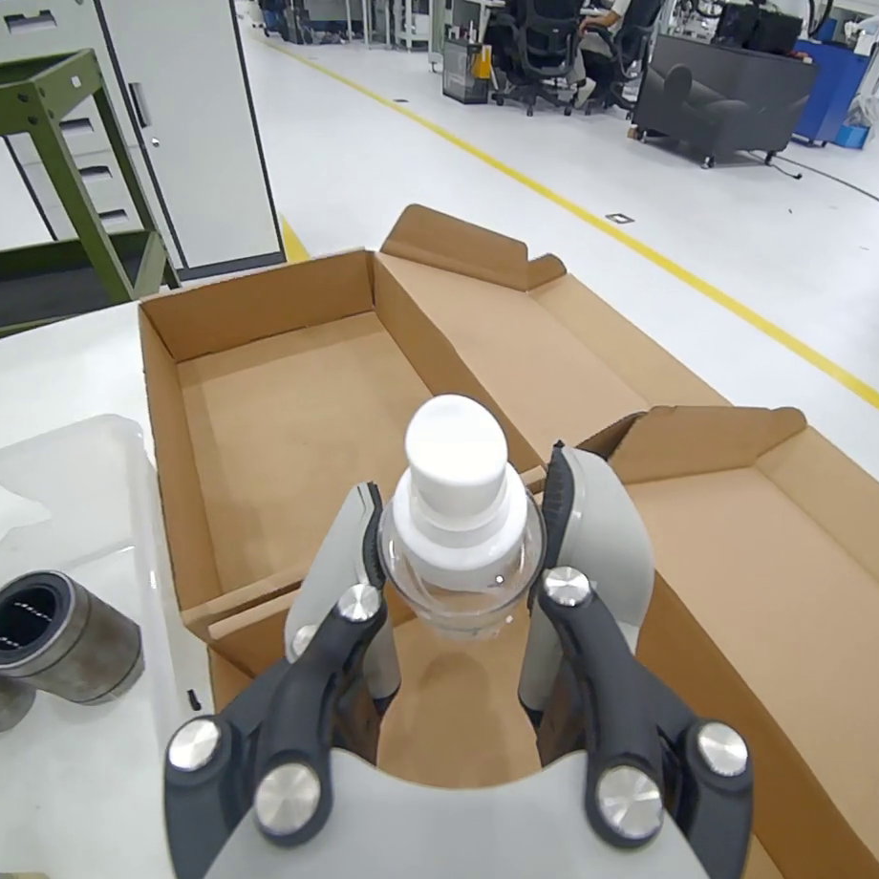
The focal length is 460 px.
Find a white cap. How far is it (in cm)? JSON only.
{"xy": [459, 503], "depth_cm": 8.6}
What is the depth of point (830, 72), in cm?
301.0
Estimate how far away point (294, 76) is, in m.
3.99
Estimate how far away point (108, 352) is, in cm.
44.5
